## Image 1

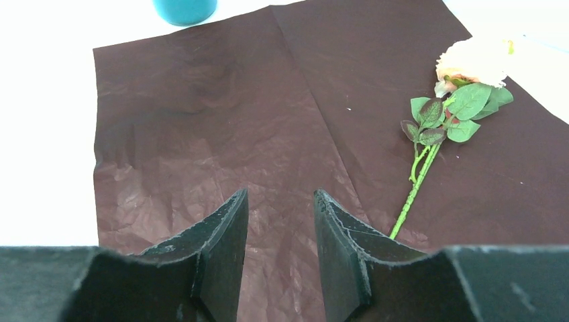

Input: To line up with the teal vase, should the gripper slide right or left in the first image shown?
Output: left
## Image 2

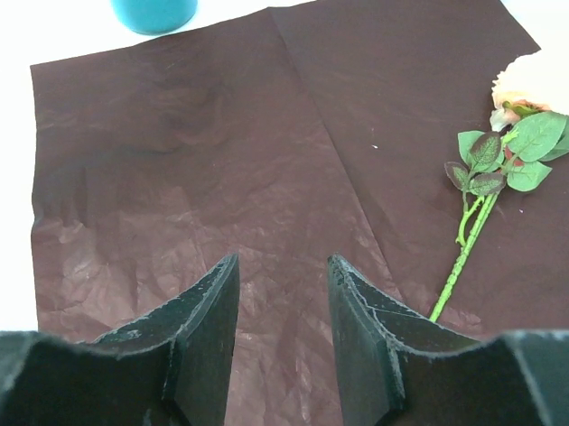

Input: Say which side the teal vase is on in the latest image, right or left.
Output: left
